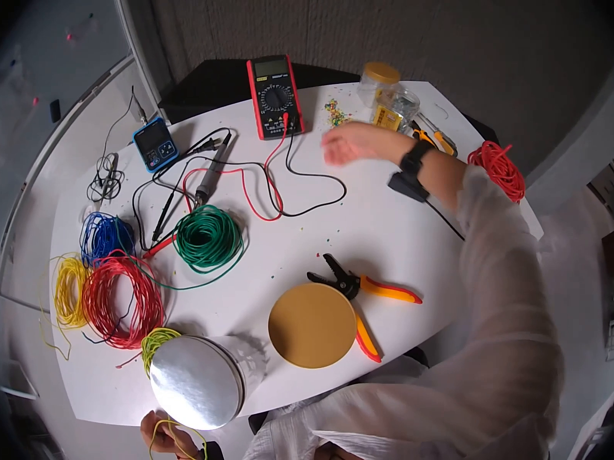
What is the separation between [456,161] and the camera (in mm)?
272

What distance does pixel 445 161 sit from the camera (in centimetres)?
27.8

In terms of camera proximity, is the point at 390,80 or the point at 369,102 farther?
the point at 369,102

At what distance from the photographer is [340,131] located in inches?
14.68

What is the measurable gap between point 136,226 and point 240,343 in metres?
0.28

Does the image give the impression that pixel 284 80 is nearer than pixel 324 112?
Yes

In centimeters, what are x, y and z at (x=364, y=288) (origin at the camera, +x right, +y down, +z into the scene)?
(8.1, 8.2, 31.9)

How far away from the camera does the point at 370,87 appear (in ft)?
1.52

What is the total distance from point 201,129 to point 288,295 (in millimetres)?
420

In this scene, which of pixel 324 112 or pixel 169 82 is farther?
pixel 169 82

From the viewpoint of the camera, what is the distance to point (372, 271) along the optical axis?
33.6 centimetres

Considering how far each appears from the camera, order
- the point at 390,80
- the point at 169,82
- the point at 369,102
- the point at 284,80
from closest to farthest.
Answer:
1. the point at 284,80
2. the point at 390,80
3. the point at 369,102
4. the point at 169,82

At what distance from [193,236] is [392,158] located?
0.34 m

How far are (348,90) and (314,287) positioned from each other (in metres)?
0.52

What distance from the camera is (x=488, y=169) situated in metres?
0.38

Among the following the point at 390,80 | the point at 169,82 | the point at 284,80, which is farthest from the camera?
the point at 169,82

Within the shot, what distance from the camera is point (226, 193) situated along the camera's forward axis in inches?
15.08

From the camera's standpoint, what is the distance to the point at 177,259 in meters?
0.33

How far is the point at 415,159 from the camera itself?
0.970 feet

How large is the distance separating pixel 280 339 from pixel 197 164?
352 millimetres

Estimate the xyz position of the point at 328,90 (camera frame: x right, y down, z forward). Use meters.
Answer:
(0.052, -0.350, 0.516)

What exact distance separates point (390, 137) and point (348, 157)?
95 mm

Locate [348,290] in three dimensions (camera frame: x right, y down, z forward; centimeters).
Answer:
(5.8, 8.5, 32.0)
